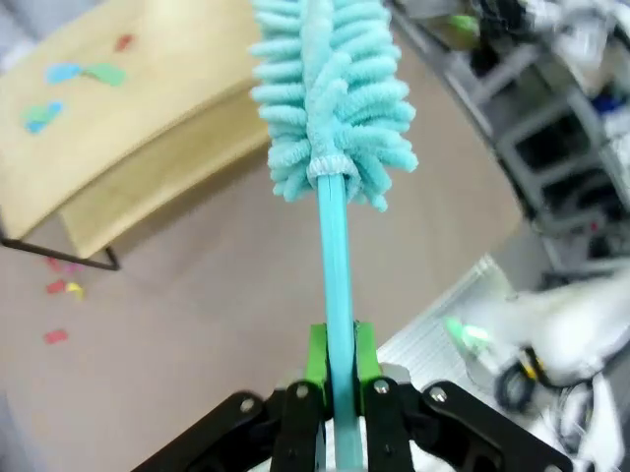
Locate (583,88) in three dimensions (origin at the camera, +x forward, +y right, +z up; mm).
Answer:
(1112, 1121, 654)

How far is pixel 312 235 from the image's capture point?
0.655 meters

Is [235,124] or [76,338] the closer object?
[235,124]

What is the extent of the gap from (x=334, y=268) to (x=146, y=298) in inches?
21.72

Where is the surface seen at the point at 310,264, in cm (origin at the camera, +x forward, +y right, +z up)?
(64.7, -1.4, -3.9)

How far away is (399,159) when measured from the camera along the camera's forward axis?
13.0 cm

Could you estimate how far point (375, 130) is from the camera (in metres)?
0.121

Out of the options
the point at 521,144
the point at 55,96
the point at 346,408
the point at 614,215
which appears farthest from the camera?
the point at 521,144

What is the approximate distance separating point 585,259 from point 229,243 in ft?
7.785

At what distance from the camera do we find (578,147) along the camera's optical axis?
1.643 metres

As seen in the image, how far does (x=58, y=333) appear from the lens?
52.4 cm

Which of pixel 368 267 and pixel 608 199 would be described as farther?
pixel 608 199

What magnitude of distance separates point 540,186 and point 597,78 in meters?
0.790

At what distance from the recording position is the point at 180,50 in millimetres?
297

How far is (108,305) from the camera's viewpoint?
0.557 meters

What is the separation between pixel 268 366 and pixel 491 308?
51.9cm

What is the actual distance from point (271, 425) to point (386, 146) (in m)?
0.100

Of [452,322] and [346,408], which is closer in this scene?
[346,408]

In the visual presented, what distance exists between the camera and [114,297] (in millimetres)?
561

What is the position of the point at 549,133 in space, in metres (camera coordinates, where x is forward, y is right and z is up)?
(1.799, 1.417, 0.669)

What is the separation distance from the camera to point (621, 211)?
4.160ft

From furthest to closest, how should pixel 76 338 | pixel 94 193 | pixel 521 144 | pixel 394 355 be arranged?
pixel 521 144 → pixel 394 355 → pixel 76 338 → pixel 94 193

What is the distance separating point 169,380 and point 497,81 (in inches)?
79.76
